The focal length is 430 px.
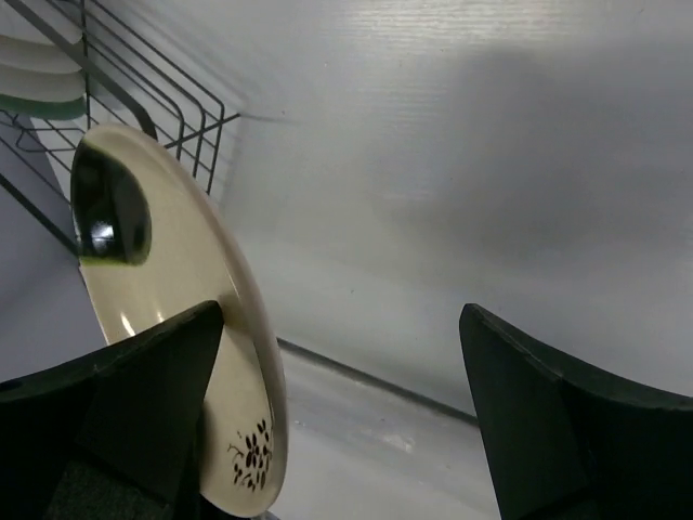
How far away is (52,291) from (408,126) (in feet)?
2.436

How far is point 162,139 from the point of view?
0.472 m

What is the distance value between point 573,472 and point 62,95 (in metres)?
0.531

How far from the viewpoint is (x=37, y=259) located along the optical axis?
28.21 inches

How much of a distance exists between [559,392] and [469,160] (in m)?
0.250

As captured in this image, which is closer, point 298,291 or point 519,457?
point 519,457

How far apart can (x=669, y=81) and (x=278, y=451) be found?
264 mm

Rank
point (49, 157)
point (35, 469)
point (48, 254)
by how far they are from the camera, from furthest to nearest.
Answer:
point (48, 254)
point (49, 157)
point (35, 469)

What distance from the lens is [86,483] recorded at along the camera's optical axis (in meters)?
0.076

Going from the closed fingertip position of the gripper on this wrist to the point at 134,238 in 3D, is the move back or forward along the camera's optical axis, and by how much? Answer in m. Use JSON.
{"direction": "forward", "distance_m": 0.036}

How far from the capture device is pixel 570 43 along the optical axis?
241mm

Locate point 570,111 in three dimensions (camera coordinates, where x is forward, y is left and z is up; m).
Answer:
(0.256, -0.130, 0.089)

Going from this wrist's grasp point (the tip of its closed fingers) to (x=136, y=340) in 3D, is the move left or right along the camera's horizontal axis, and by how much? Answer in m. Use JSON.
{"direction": "left", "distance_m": 0.048}

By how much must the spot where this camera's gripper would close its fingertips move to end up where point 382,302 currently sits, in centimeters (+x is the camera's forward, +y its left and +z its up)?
(26.6, -3.2, -2.6)

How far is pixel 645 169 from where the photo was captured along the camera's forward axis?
0.250 m

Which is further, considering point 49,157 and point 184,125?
point 49,157

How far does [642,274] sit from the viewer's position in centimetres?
27.7

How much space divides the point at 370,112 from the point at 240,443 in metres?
0.254

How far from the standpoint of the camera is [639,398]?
6.7 cm

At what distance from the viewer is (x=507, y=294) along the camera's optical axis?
13.28 inches

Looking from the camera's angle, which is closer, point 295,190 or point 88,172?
point 88,172

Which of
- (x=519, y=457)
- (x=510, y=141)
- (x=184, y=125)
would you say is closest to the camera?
(x=519, y=457)

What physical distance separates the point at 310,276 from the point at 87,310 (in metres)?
0.594

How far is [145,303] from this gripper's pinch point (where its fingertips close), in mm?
110

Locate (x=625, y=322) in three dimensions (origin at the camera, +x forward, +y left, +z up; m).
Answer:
(0.298, -0.190, -0.046)

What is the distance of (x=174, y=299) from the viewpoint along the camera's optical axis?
7.33 inches

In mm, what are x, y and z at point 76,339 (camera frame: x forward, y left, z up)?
(803, 534, -158)
